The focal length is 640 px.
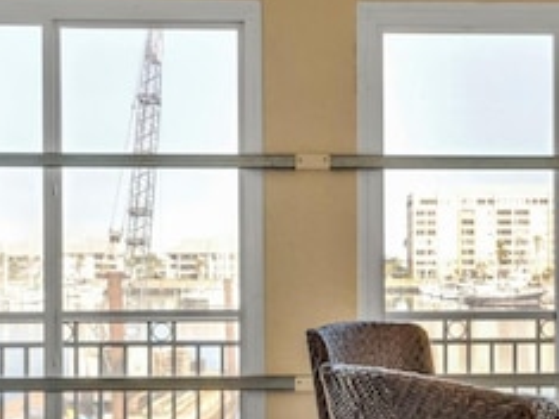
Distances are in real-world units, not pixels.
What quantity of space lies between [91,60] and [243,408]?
5.62 ft

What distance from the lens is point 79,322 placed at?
9.74 ft

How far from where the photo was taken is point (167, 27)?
120 inches

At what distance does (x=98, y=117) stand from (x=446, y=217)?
5.39 ft

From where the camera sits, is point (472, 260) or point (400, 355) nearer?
point (400, 355)

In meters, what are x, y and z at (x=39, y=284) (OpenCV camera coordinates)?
(-1.07, 0.35, 2.97)

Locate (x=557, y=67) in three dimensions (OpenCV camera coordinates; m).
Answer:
(1.30, -0.64, 2.94)

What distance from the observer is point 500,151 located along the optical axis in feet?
9.55

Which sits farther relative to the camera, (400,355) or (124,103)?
(124,103)

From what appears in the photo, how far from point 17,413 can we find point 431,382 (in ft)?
8.33

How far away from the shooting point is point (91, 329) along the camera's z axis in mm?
2990

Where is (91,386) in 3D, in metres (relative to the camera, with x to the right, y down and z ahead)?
(-0.82, 0.80, 2.86)

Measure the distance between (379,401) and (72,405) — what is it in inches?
89.2

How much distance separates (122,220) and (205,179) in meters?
0.42

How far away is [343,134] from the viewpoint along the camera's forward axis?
2914 mm

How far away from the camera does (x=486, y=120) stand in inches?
116

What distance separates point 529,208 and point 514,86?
22.3 inches

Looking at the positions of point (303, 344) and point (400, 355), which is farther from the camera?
point (303, 344)

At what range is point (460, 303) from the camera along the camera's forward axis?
290 cm

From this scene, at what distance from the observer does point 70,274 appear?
9.75ft

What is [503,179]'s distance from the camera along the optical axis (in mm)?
2909
